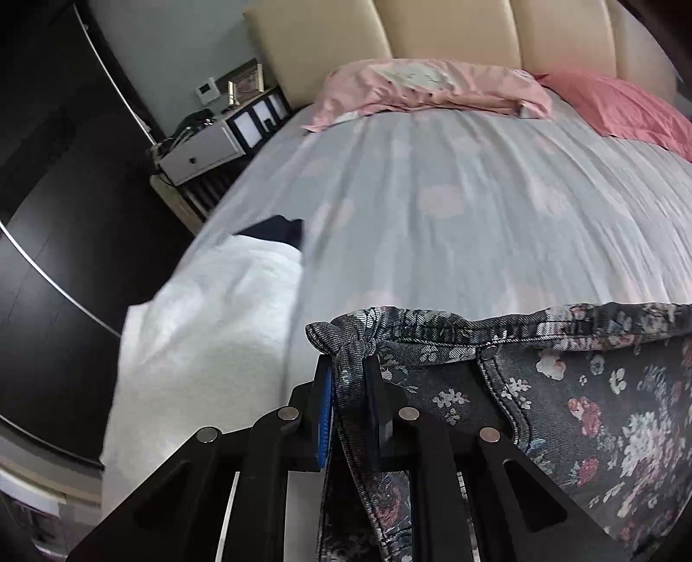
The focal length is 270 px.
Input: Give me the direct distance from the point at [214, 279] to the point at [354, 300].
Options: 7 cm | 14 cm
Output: 14 cm
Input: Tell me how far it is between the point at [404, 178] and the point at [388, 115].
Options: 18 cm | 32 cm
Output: 32 cm
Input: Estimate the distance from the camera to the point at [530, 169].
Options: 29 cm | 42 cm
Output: 29 cm
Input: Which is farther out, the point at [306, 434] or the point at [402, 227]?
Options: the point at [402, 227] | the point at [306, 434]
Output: the point at [402, 227]
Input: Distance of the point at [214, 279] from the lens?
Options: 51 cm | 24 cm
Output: 24 cm
